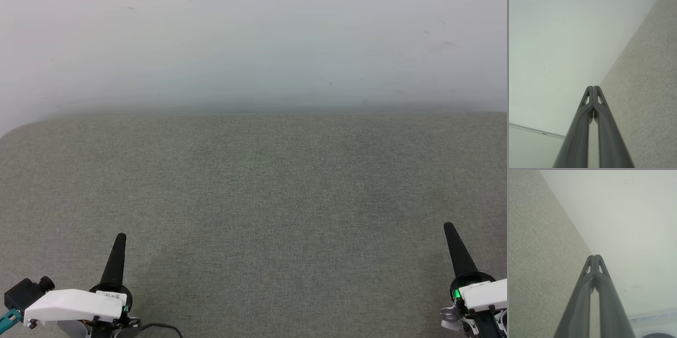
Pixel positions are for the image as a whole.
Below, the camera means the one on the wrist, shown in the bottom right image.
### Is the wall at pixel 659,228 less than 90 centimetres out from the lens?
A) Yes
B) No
A) Yes

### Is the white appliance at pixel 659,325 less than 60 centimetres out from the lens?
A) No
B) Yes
A) No

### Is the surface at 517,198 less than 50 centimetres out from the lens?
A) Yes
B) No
A) Yes

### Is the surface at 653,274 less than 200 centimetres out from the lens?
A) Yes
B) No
A) Yes

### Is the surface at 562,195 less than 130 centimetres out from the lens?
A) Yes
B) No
A) Yes

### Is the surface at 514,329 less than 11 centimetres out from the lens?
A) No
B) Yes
A) No

